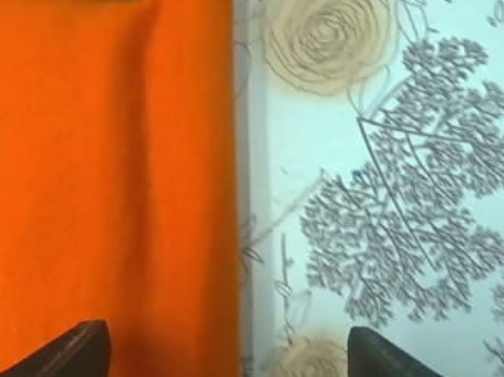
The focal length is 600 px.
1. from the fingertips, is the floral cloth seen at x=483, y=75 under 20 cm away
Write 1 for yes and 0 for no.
1
